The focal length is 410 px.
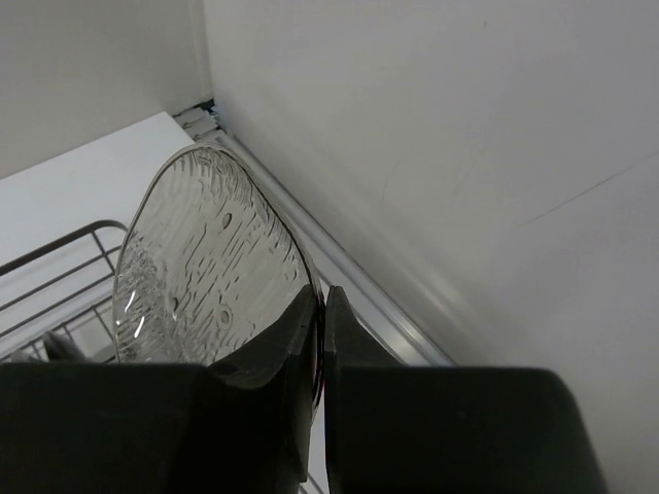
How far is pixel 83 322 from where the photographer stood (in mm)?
421

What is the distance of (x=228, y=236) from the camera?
7.17 inches

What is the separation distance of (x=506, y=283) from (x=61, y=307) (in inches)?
17.75

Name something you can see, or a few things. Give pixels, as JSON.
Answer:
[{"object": "clear ribbed glass plate", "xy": [207, 257]}]

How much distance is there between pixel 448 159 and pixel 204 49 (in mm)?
412

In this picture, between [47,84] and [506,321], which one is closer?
[506,321]

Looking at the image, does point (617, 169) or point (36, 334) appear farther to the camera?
point (36, 334)

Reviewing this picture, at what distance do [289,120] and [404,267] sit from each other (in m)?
0.22

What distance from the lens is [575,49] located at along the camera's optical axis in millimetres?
225

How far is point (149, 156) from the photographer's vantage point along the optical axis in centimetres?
54.5

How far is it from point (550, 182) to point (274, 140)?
1.203 ft

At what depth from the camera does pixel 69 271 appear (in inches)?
16.05

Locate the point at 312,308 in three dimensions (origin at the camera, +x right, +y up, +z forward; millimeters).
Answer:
(-8, -19, 117)

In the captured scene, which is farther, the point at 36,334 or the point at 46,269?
the point at 46,269

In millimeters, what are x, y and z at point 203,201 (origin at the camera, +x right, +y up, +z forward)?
(-63, 20, 190)

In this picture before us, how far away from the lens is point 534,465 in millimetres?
29

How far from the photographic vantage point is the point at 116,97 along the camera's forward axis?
527 millimetres

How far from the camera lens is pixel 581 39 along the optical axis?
220mm
